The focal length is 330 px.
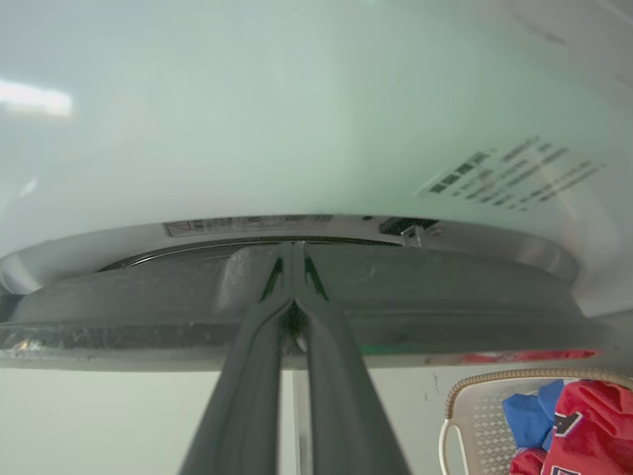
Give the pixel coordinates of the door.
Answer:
[133,309]

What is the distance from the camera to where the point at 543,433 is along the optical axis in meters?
0.467

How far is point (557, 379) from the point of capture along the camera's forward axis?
463 mm

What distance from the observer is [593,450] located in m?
0.373

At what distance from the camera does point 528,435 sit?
1.598 ft

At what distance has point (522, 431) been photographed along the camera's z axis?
1.631ft

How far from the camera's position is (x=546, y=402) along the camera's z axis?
18.19 inches

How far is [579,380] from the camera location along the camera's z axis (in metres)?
0.394

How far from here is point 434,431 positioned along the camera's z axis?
0.746 m

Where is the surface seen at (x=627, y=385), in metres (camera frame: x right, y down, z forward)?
(0.322, 0.154, 0.350)
